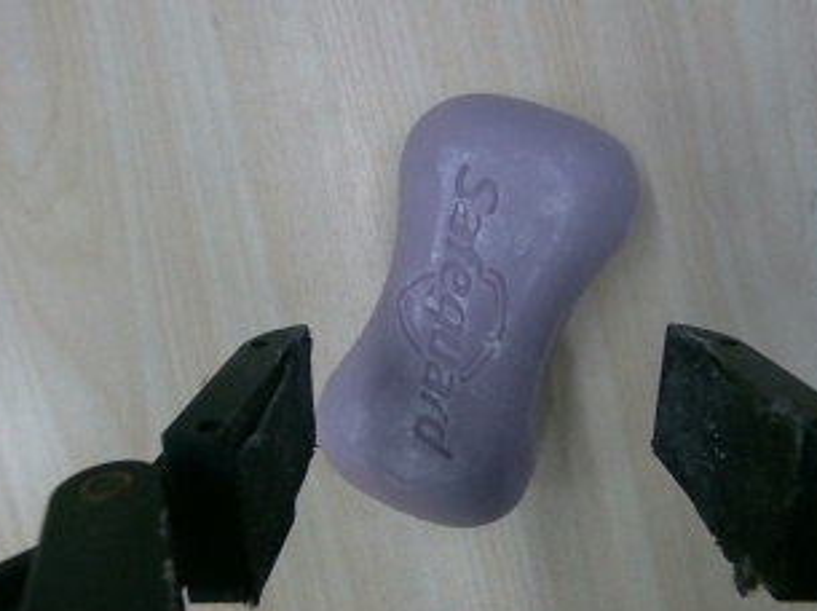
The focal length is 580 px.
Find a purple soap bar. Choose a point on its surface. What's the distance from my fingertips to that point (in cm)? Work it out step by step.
Where the fingertips would meet: pixel (489, 360), depth ≈ 11.4 cm
Purple soap bar: pixel (515, 175), depth ≈ 11.3 cm
Ahead = object depth - fingertip depth = 11.3 - 11.4 = -0.1 cm
Right of the fingertips ≈ 0.5 cm
Down from the fingertips ≈ -3.6 cm
Total distance = √(ahead² + right² + down²) = √((-0.1)² + 0.5² + (-3.6)²) = 3.6 cm
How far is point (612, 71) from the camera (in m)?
0.139
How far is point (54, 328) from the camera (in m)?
0.172
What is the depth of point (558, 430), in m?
0.144
